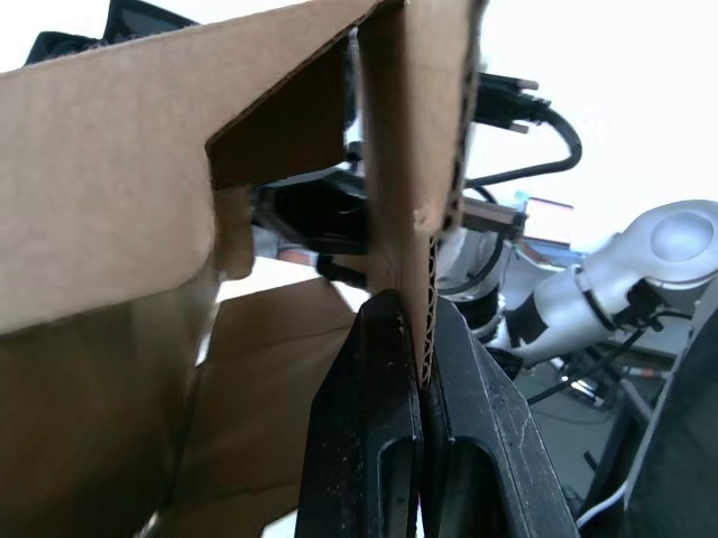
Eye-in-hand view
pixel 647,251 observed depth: 312 millimetres
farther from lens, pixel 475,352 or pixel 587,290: Pixel 587,290
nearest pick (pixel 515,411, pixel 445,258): Pixel 515,411
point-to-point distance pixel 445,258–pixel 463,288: 60 millimetres
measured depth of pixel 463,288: 308 millimetres
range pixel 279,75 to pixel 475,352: 50 millimetres
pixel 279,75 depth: 56 millimetres
